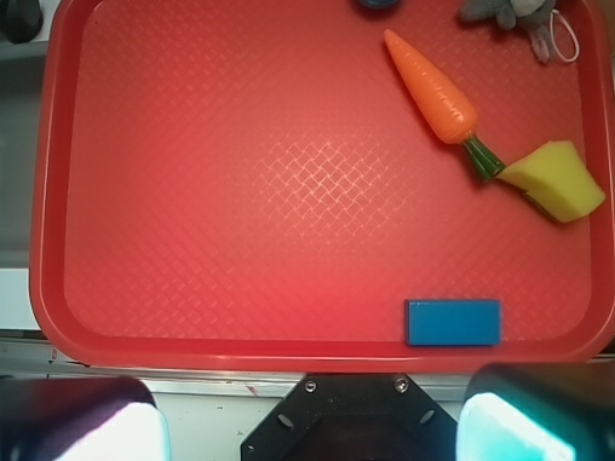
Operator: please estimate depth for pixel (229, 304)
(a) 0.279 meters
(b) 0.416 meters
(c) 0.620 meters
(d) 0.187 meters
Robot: a
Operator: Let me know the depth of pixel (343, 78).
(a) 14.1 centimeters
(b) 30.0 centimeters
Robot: b
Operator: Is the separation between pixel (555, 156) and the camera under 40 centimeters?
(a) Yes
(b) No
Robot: a
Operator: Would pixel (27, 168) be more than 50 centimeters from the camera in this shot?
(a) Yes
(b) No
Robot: b
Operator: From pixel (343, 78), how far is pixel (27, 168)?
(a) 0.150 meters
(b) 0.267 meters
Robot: b
